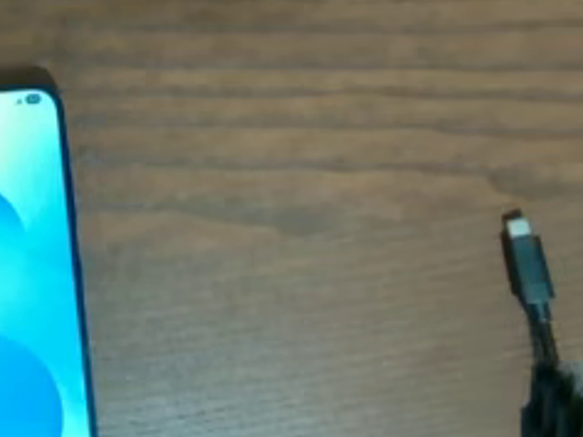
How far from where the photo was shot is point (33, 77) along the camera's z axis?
0.251m

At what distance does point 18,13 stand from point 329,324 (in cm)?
14.9

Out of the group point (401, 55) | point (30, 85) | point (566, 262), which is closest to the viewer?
point (30, 85)

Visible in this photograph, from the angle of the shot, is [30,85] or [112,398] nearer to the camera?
[30,85]

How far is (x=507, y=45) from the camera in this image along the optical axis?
303 millimetres

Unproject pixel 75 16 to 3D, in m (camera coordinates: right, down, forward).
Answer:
(-0.072, -0.067, 0.254)

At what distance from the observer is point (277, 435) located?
0.923ft

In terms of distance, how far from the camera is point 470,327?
0.991 feet

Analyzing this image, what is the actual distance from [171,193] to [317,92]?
0.062 metres

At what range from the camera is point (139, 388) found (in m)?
0.266

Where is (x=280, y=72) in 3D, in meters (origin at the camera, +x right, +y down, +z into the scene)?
(-0.005, -0.050, 0.277)

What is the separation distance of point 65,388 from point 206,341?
4.9cm

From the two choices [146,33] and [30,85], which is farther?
[146,33]

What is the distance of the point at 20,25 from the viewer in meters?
0.249

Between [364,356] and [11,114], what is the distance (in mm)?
145

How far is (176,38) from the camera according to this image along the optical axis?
0.265 m

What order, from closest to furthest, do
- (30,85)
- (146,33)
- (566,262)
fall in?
(30,85) < (146,33) < (566,262)

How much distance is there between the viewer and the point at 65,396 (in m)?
0.249

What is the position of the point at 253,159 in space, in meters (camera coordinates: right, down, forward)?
(-0.014, -0.020, 0.275)

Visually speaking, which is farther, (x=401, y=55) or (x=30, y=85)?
(x=401, y=55)

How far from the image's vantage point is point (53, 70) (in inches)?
9.96

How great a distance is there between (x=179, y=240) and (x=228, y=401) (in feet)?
0.184

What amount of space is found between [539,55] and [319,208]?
101 millimetres
